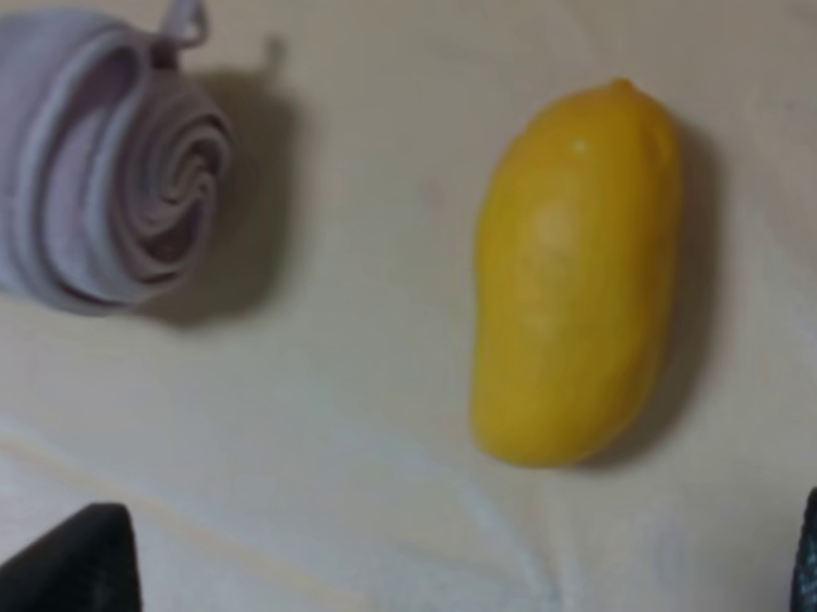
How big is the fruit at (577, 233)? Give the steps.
Physical span ≈ 11.1 cm
Endpoints: (560, 464), (589, 92)
Span in the image = √((589 − 560)² + (464 − 92)²) = 373 px
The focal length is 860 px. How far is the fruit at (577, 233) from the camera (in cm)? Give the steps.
Depth = focal length × physical span ÷ span in the image = 860 × 11.1 ÷ 373 = 25.6 cm
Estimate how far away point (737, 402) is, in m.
0.280
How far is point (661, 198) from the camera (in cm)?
24.5
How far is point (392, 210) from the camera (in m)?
0.307
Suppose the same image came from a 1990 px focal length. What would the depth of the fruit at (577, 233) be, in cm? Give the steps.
Depth = focal length × physical span ÷ span in the image = 1990 × 11.1 ÷ 373 = 59.2 cm
